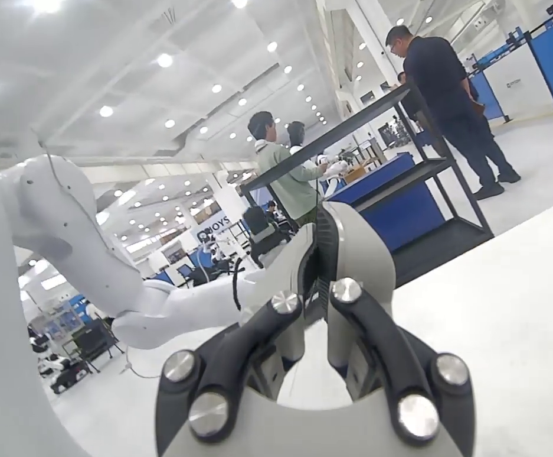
- How far does the camera sit from the bench @ column 545, row 310 in m? A rough figure will do.
- Estimated at 0.3 m.
- Is the surface at column 434, row 228 more distant from the camera than 1 m? Yes or no?
- yes
- Please compute the straight-line distance between the bench @ column 545, row 310 and the surface at column 527, row 124. Answer in m. A rough figure will do.
- Just about 5.0 m.
- Quick check: how far is the surface at column 160, row 123 from the surface at column 135, row 239 in m? A rough figure will do.
- Straight line: 2.4 m.
- Work out how far the surface at column 356, row 90 is from the surface at column 30, row 117. Answer in m. A rough figure will do.
- The distance is about 6.0 m.
